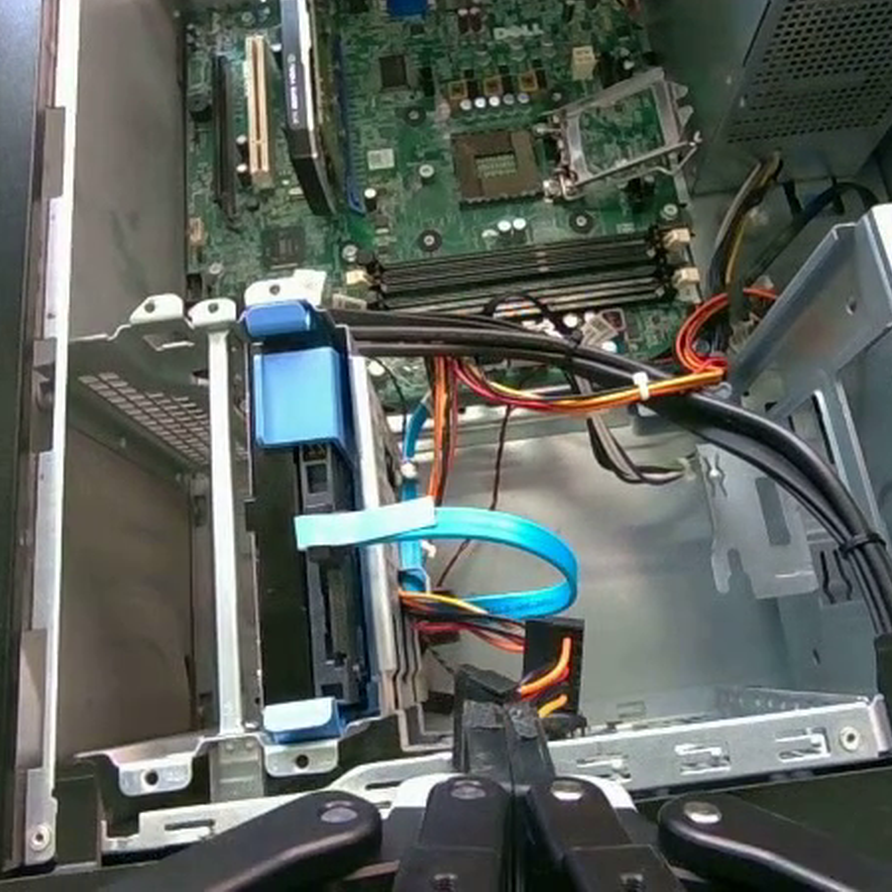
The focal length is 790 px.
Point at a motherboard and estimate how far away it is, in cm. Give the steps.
Location: (454, 147)
Edges: (187, 151), (688, 151)
Apparent size = 688 - 187 = 501 px
True size ≈ 25.4 cm
Depth = focal length × true size / apparent size = 790 × 25.4 / 501 = 40.1 cm
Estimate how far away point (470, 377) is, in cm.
29.9
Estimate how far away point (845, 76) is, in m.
0.324
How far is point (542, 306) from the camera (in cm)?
36.2
